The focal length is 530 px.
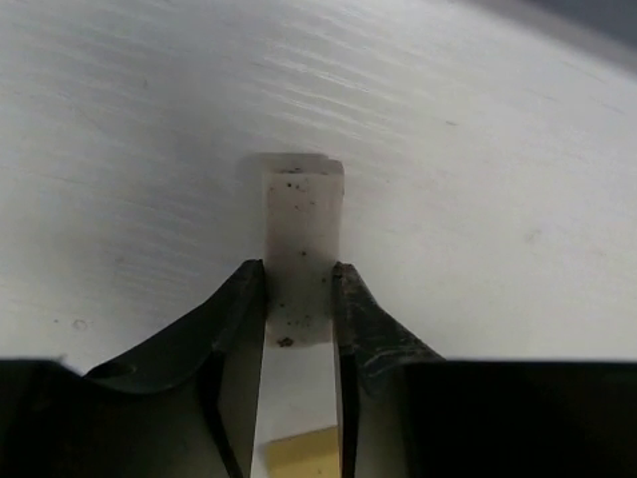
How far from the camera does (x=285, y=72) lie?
13.2cm

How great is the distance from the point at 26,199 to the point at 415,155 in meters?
0.11

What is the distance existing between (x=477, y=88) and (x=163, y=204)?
9.2 centimetres

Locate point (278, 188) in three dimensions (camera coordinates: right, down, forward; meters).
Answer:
(-0.010, -0.013, 0.136)

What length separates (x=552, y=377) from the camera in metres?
0.03

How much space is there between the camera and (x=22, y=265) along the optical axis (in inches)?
5.85

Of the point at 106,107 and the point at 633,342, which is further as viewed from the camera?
the point at 633,342

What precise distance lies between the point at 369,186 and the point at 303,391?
0.08 m

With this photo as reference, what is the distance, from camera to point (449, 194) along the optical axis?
15.5cm

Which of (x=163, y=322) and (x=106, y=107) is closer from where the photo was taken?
(x=106, y=107)

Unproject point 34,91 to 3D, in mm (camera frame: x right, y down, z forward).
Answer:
(-70, -36, 126)

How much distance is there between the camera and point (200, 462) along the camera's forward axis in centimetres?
7.3

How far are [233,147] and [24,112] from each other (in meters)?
0.05

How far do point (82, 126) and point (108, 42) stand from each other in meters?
0.02

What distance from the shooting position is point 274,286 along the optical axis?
14.5 centimetres

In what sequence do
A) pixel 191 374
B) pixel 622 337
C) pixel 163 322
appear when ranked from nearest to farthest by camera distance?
pixel 191 374 → pixel 163 322 → pixel 622 337

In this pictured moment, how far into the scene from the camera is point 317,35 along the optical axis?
12.9 centimetres

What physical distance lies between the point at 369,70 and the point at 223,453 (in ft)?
0.32

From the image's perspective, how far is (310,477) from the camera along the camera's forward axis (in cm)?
19.0

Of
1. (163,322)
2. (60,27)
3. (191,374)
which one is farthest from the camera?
(163,322)

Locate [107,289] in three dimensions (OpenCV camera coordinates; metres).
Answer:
(-0.063, 0.015, 0.156)

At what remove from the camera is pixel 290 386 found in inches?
7.24

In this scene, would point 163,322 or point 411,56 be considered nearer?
point 411,56
